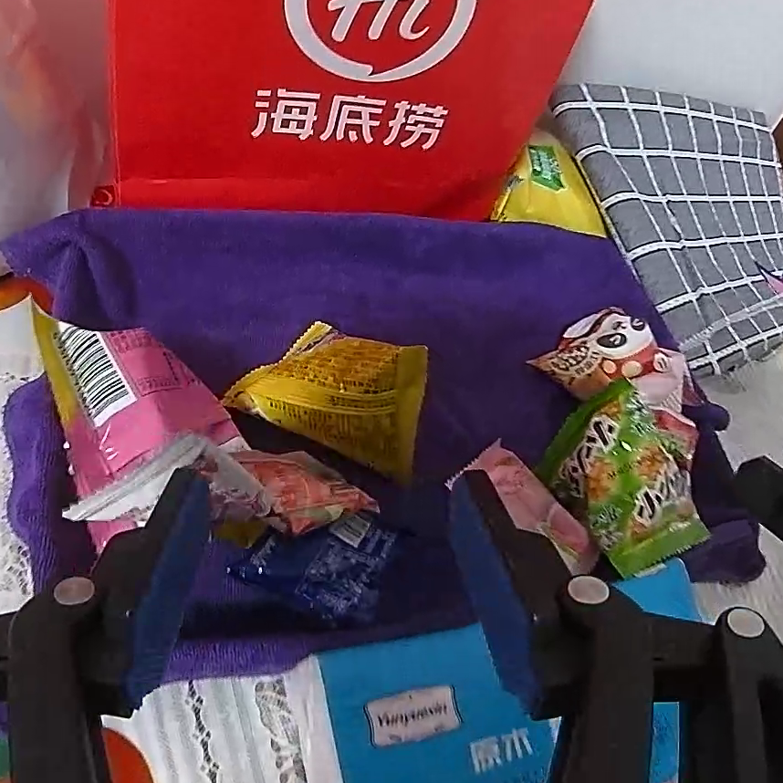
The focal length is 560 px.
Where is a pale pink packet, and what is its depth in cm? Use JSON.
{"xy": [534, 510], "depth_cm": 21.3}
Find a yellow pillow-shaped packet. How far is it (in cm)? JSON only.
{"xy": [341, 391], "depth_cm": 21.3}
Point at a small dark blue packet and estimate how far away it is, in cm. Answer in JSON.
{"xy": [327, 572], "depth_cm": 18.3}
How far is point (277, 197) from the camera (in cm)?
28.5
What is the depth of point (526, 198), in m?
0.340
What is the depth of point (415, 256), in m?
0.311
